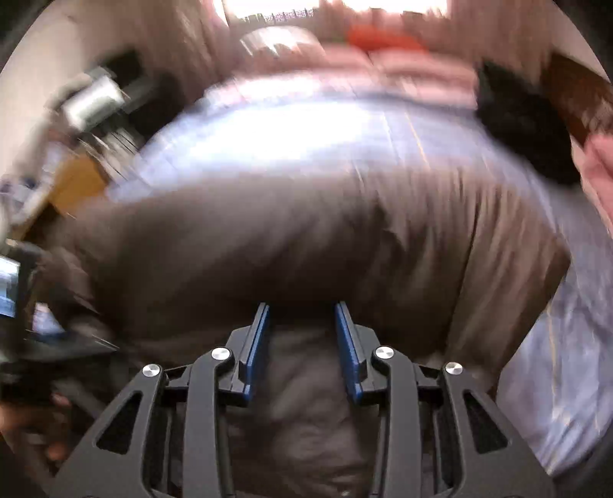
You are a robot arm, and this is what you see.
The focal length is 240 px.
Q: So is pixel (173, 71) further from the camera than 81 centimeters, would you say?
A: yes
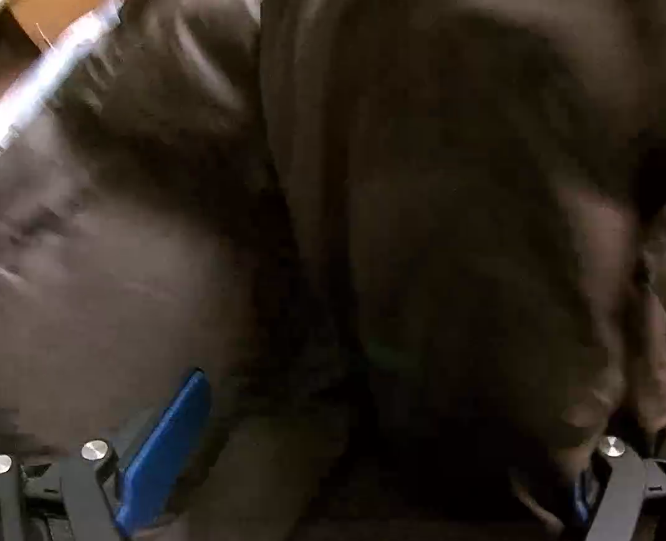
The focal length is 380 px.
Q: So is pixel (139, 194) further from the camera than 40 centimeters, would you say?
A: no
